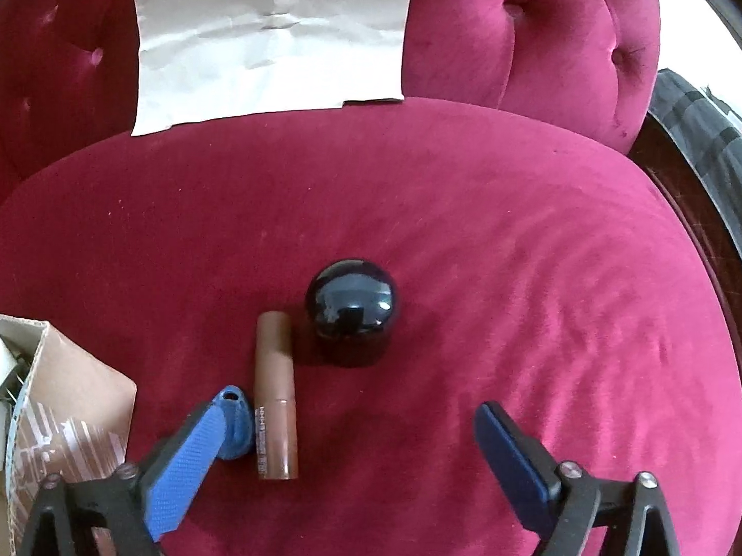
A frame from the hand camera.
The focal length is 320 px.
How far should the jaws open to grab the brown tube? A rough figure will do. Close to 2 cm.
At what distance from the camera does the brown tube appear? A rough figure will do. Its depth is about 12 cm.
